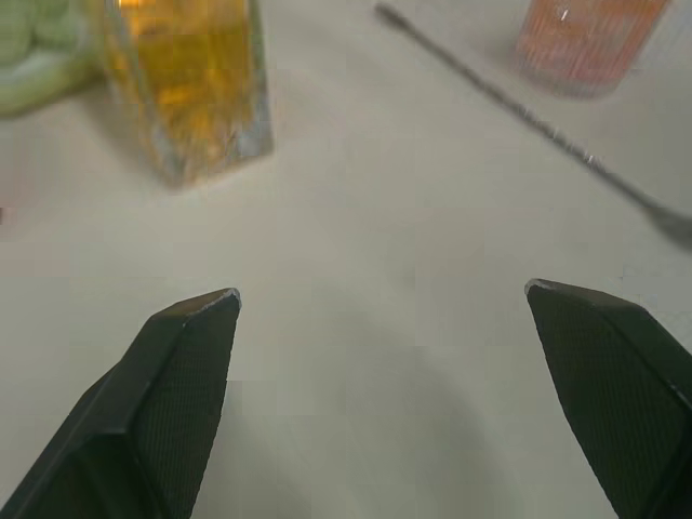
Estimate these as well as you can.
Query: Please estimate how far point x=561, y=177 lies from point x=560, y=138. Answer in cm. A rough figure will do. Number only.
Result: 4
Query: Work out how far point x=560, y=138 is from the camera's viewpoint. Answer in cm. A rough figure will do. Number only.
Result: 24
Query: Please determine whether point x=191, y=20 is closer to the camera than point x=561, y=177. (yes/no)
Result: yes
